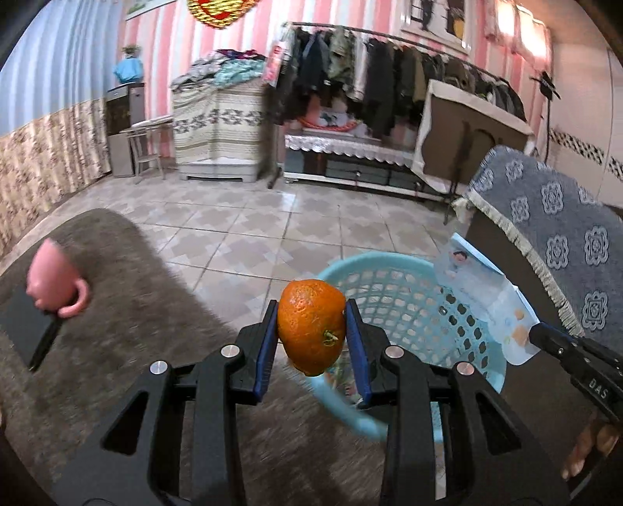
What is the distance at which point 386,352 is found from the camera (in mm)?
73

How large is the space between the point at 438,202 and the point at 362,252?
1.257 meters

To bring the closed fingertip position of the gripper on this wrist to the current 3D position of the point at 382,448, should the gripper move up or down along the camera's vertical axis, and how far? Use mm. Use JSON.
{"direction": "down", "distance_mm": 116}

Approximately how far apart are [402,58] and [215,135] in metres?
1.538

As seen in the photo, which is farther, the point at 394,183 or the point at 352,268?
the point at 394,183

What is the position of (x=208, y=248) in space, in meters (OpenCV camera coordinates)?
(-0.509, 0.002, 1.126)

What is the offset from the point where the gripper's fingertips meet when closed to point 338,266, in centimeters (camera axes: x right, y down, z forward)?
(3.4, -1.2, 16.2)

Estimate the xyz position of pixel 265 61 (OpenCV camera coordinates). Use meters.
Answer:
(-0.324, -1.326, 1.319)

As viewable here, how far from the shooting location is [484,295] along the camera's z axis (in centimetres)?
18.3

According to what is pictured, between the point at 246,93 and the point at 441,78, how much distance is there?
1.459m

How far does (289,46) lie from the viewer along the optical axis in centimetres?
123.3

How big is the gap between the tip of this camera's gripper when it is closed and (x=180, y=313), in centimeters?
15.5

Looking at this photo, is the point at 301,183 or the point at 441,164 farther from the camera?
the point at 301,183

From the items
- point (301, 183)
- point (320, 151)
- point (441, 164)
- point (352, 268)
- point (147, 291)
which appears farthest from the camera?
point (301, 183)

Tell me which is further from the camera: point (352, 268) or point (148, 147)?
point (148, 147)

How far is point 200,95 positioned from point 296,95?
0.743 meters

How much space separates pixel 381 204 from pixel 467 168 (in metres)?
0.759

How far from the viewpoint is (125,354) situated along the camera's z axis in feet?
0.503

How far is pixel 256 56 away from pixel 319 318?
85.13 inches

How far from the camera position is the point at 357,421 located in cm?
14.2

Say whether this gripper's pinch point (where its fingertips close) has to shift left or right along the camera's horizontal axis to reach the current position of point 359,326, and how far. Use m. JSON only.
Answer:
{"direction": "right", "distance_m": 0.020}

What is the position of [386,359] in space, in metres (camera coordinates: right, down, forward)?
(0.025, 0.037, 0.070)

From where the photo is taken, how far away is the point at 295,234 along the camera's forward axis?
130.8 centimetres

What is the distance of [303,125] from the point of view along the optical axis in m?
1.942

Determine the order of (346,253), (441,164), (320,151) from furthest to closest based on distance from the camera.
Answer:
(320,151) > (441,164) > (346,253)

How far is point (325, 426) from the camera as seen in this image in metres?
0.141

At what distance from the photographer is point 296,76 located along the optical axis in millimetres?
1322
